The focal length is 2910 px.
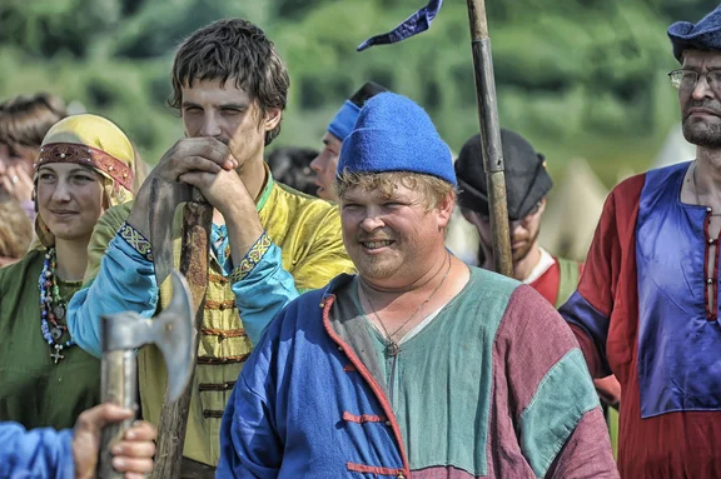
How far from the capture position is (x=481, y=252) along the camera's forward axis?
42.0ft

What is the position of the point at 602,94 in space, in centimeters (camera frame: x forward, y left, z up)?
(2366, -197, 118)

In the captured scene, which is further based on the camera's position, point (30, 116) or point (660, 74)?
point (660, 74)

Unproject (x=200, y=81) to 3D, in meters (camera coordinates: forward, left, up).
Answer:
(8.87, 0.49, 0.48)

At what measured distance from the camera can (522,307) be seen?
25.6 ft

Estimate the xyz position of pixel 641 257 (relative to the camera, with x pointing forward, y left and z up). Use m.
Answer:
(9.46, -0.92, -0.06)

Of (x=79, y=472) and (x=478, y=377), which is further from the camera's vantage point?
(x=478, y=377)

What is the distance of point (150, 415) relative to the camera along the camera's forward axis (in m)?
8.91

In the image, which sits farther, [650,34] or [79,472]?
[650,34]

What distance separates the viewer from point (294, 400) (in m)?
7.65

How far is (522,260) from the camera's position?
1247cm

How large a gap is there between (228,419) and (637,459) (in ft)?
6.37

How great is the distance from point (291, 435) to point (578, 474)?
764 mm

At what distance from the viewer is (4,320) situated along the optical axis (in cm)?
983

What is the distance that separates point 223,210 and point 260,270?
0.23 m

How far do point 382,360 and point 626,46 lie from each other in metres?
16.2

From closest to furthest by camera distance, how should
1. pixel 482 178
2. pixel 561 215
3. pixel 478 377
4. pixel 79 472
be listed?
pixel 79 472, pixel 478 377, pixel 482 178, pixel 561 215

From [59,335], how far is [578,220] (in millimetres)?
10834

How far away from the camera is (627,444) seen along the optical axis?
949 centimetres

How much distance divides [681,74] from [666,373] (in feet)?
3.25

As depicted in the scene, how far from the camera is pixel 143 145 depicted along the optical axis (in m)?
22.1

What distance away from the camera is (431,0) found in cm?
991

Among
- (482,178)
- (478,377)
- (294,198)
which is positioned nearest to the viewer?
(478,377)
